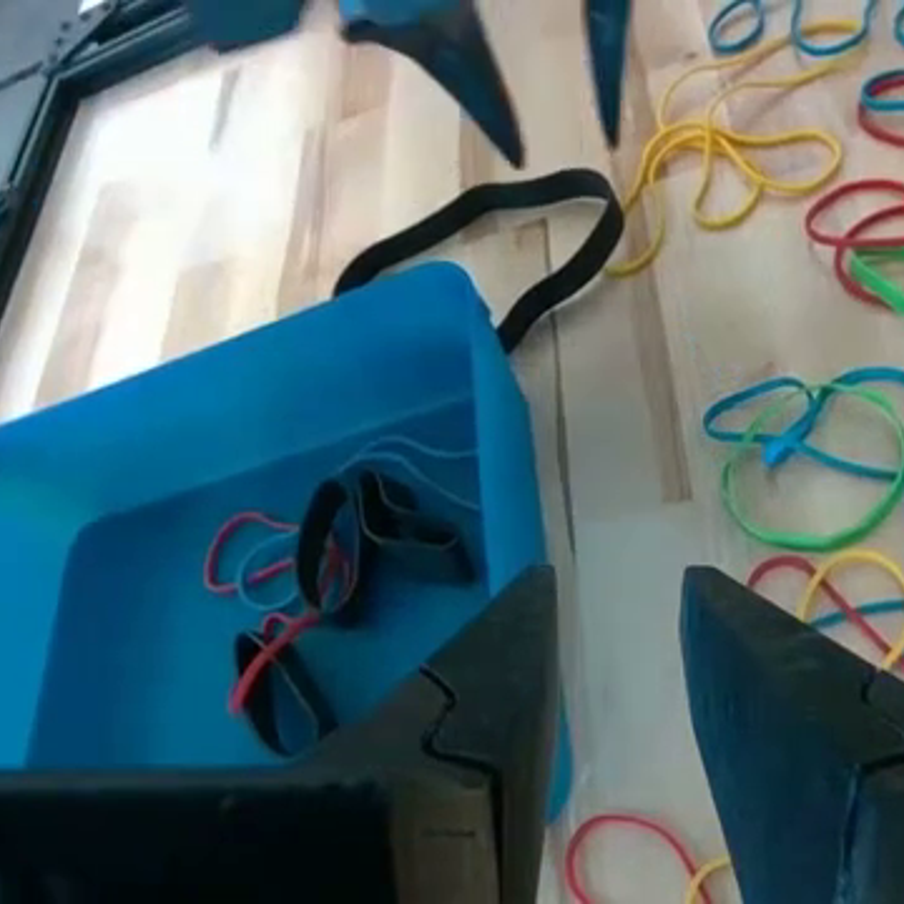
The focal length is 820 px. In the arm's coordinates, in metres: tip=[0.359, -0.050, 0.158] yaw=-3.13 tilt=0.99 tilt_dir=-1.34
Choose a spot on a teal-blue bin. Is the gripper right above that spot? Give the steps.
Teal-blue bin: at (46, 664)
Spot straight below the gripper: (757, 815)
Offset right in the picture ≈ -0.292 m
Offset up in the picture ≈ 0.081 m
Picture right, in the arm's axes = (cos(yaw), sin(yaw)) = (cos(-3.13), sin(-3.13)) = (-1.000, -0.012)
Picture up, in the arm's axes = (-sin(yaw), cos(yaw)) = (0.012, -1.000)
Move = offset right × picture right + offset up × picture up = -0.292 × (-1.000, -0.012) + 0.081 × (0.012, -1.000) = (0.293, -0.077) m
Target = tip + move = (0.359, -0.050) + (0.293, -0.077) = (0.652, -0.127) m
Distance to move = √(0.293² + (-0.077)²) = 0.303 m
Lined up (within 0.02 m)? 0.303 ≥ 0.02, so no
